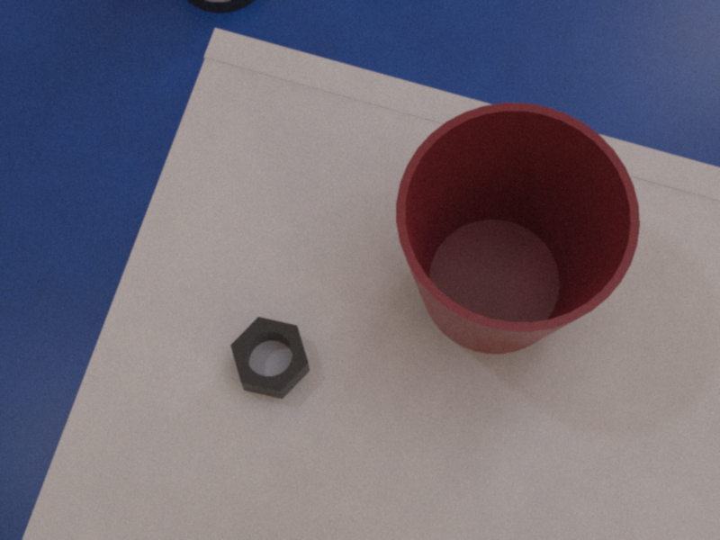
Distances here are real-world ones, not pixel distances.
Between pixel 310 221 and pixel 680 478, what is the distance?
0.17 meters

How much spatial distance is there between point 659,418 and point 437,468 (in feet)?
0.28

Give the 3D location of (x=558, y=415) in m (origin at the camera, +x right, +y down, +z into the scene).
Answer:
(0.074, 0.054, 0.470)

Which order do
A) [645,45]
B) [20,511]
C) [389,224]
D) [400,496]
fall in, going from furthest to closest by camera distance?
[645,45] → [20,511] → [389,224] → [400,496]

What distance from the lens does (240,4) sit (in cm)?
82.5

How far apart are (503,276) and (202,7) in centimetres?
41.8

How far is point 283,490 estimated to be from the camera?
46.1 cm

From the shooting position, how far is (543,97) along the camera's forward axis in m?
0.81

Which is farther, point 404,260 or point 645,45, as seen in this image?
point 645,45

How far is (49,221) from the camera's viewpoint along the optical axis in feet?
2.58

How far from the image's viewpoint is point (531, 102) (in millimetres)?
811

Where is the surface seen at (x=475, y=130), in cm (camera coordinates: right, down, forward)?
(3.9, -4.7, 42.9)

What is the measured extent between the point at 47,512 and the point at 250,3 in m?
0.46

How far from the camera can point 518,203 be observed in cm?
47.5

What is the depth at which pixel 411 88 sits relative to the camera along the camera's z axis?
1.673ft

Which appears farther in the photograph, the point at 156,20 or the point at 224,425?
the point at 156,20

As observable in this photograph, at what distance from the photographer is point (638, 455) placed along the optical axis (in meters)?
0.47

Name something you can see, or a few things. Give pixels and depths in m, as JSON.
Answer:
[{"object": "cup", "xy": [515, 224], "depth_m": 0.489}]
